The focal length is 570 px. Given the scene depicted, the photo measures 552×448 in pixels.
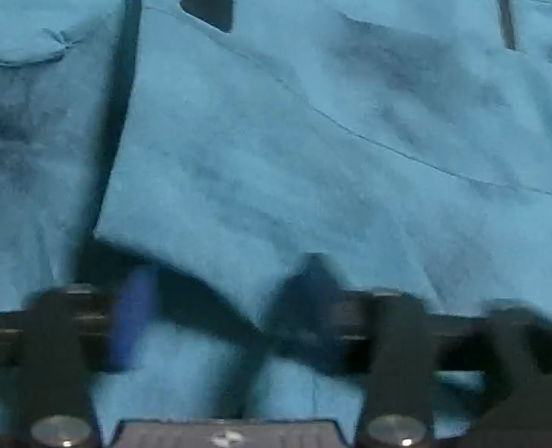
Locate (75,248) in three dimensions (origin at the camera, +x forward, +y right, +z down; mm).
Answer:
(175, -63, 9)

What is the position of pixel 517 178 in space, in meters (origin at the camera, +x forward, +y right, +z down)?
(0.300, 0.134, -0.021)

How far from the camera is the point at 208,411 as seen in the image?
0.156 metres

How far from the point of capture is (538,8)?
40.4cm

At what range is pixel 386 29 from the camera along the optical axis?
320mm

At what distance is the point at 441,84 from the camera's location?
12.44 inches

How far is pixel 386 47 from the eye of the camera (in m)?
0.311

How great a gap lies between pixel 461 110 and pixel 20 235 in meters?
0.243

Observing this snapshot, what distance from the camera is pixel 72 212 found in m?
0.181

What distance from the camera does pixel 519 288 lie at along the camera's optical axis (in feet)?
0.863

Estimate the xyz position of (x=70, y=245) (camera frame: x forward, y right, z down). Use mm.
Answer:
(175, -65, 8)

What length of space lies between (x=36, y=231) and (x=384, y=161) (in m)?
0.161

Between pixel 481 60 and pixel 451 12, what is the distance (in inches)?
1.81

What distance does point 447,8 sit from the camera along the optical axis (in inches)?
14.22

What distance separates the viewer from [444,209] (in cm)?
26.8
